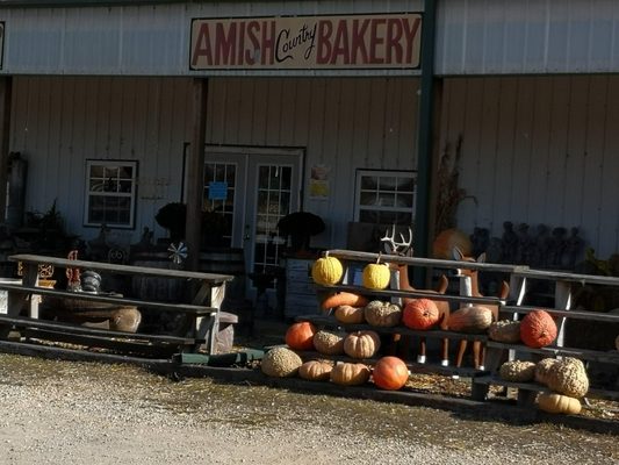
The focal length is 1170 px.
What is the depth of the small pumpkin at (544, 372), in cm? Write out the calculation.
Endpoints: (550, 357), (538, 383)
True span ≈ 23.3 cm
Apparent span = √((550 - 538)² + (383 - 357)²) = 29 px
Depth = focal length · true span / apparent span = 1170 · 23.3 / 29 = 940.0 cm
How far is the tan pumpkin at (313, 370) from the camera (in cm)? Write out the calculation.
Endpoints: (298, 369), (331, 371)
True span ≈ 29.5 cm
Apparent span = √((331 - 298)² + (371 - 369)²) = 33 px
Depth = focal length · true span / apparent span = 1170 · 29.5 / 33 = 1045.9 cm
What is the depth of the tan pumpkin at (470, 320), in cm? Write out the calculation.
Endpoints: (448, 319), (494, 319)
True span ≈ 41.3 cm
Apparent span = 494 - 448 = 46 px
Depth = focal length · true span / apparent span = 1170 · 41.3 / 46 = 1050.5 cm
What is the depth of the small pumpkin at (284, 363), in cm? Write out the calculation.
Endpoints: (260, 362), (303, 362)
True span ≈ 38.4 cm
Apparent span = 303 - 260 = 43 px
Depth = focal length · true span / apparent span = 1170 · 38.4 / 43 = 1044.8 cm
